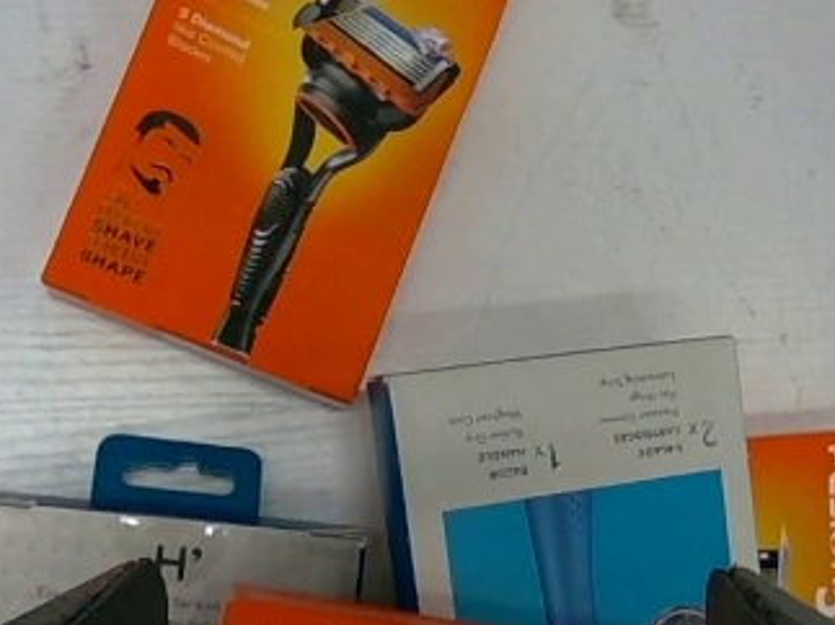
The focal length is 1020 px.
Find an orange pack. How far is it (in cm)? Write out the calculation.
Position in the image: (319, 29)
Opposite edges: (153, 11), (453, 131)
Size in pixels = √((453 - 153)² + (131 - 11)²) = 323 px
Actual size ≈ 9.7 cm
Distance = focal length × actual size / size in pixels = 1020 × 9.7 / 323 = 30.6 cm
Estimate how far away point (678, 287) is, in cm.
37.9
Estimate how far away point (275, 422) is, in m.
0.337
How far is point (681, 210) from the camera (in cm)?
37.9
